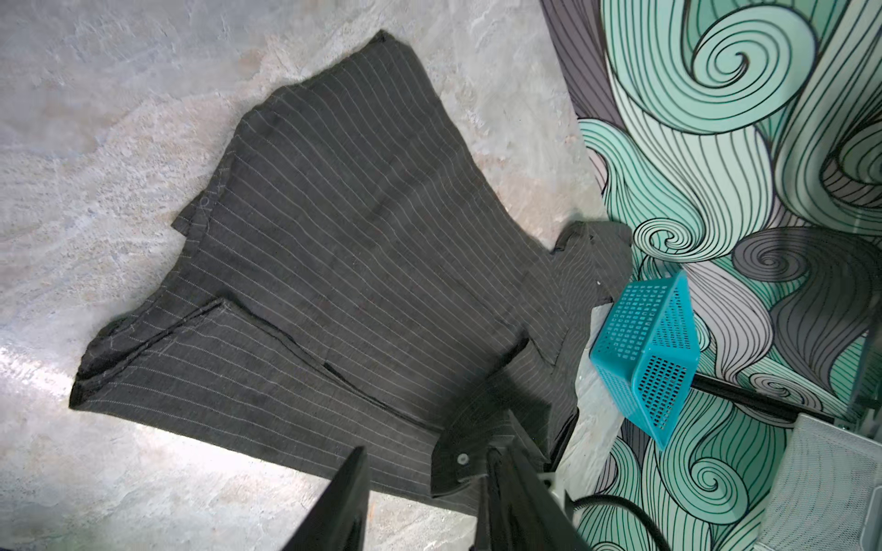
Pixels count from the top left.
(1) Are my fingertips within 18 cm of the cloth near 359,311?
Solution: nope
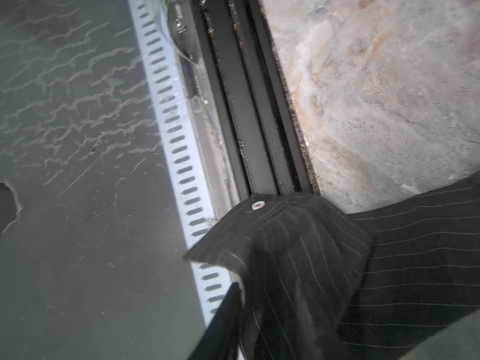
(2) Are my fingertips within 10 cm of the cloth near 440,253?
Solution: nope
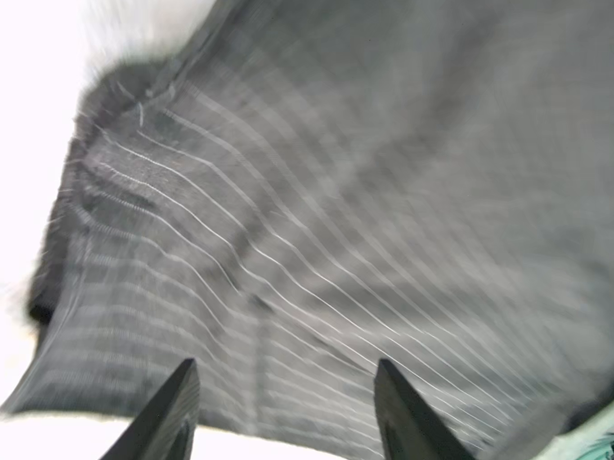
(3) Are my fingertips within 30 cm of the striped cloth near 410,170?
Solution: yep
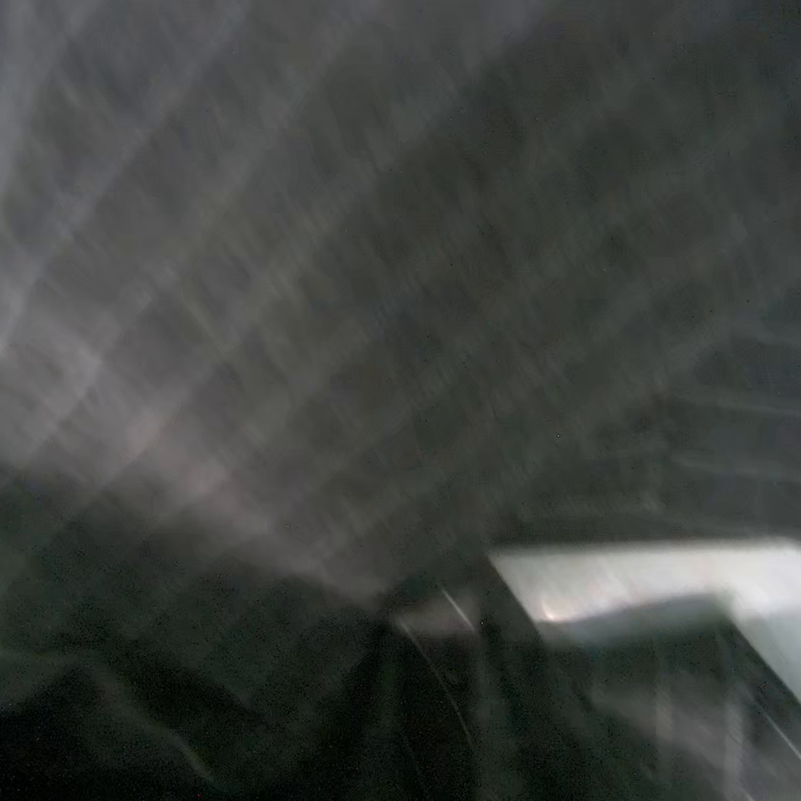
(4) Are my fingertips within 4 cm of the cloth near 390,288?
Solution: nope
